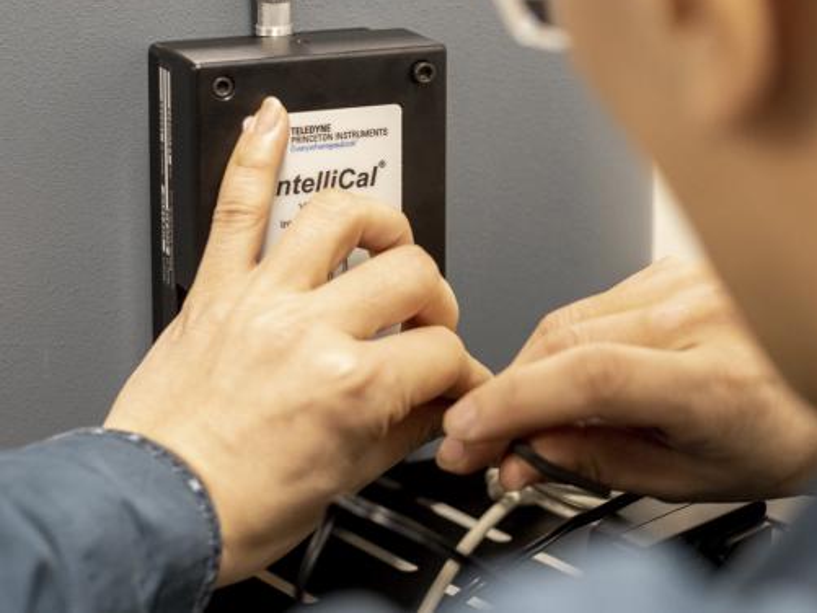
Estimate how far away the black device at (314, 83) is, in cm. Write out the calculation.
Edge pixels: (158, 42), (158, 333)
Physical size ≈ 9.2 cm
Size in the image = 333 − 42 = 291 px
Focal length ≈ 3170 px
Distance = focal length × physical size ÷ size in the image = 3170 × 9.2 ÷ 291 = 100.2 cm
